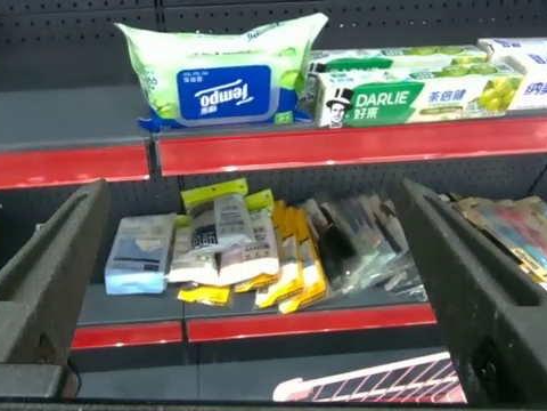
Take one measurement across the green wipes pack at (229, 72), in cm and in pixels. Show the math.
Actual size ≈ 16.8 cm
Endpoints: (140, 77), (307, 68)
Size in the image = √((307 − 140)² + (77 − 68)²) = 167 px
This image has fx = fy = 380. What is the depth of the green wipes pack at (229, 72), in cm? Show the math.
Distance = focal length × actual size ÷ size in the image = 380 × 16.8 ÷ 167 = 38.2 cm
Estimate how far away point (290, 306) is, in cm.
71.7
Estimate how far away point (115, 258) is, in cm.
77.3
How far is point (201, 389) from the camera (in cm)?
104.7
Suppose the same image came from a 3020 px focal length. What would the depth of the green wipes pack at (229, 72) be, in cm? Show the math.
Distance = focal length × actual size ÷ size in the image = 3020 × 16.8 ÷ 167 = 303.8 cm
